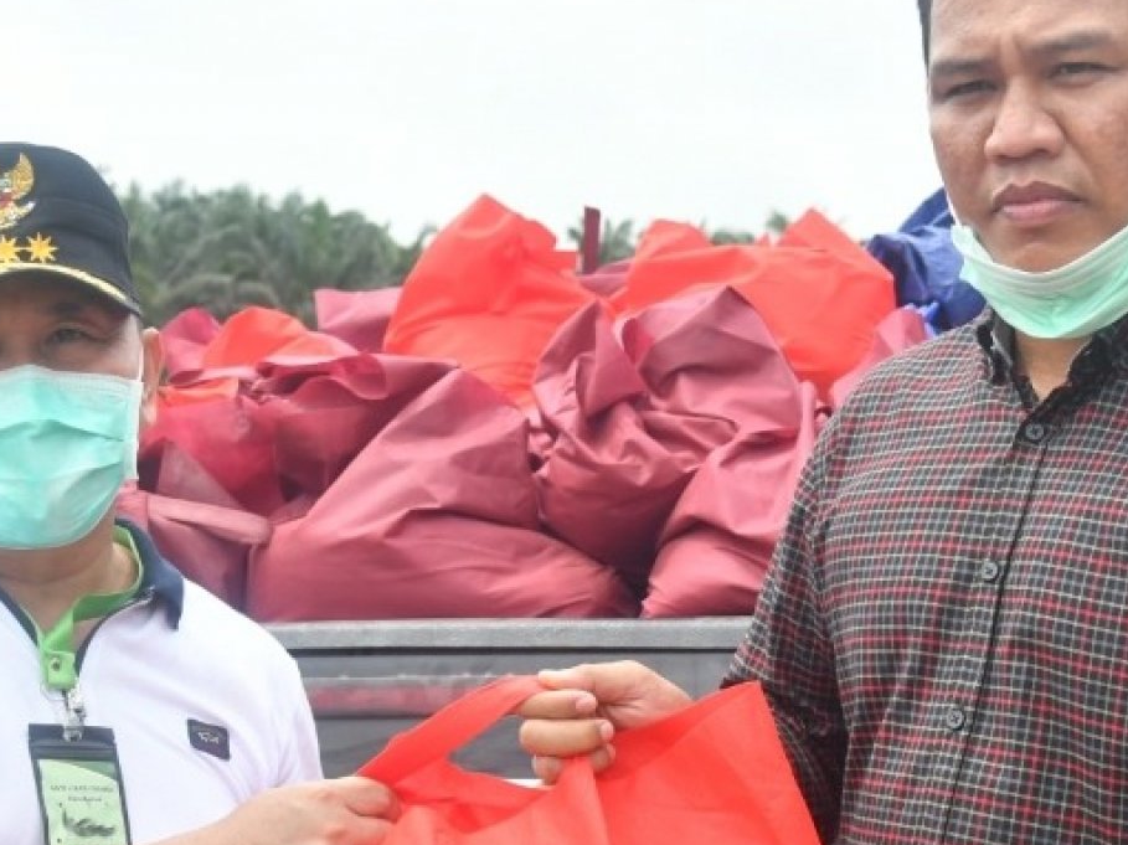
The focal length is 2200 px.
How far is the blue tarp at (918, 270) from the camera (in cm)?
479.7
